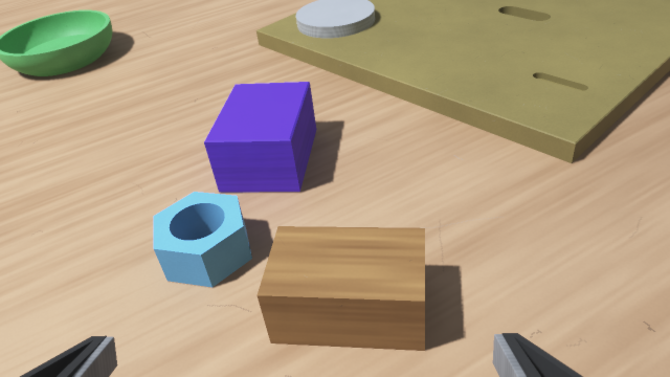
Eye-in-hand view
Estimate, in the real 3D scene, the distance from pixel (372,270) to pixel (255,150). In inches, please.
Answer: 3
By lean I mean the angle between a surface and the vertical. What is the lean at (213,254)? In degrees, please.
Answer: 1
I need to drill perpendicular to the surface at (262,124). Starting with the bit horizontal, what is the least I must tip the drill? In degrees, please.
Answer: 90
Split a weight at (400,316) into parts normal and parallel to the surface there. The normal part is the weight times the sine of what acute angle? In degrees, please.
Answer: 0
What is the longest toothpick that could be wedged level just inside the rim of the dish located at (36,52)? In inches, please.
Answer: 3
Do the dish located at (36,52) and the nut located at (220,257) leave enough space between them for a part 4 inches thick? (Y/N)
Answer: Y
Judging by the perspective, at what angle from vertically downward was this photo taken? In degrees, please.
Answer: 52
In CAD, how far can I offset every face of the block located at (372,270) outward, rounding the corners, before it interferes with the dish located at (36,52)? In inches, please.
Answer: 9
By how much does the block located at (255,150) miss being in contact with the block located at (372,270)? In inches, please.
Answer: 2
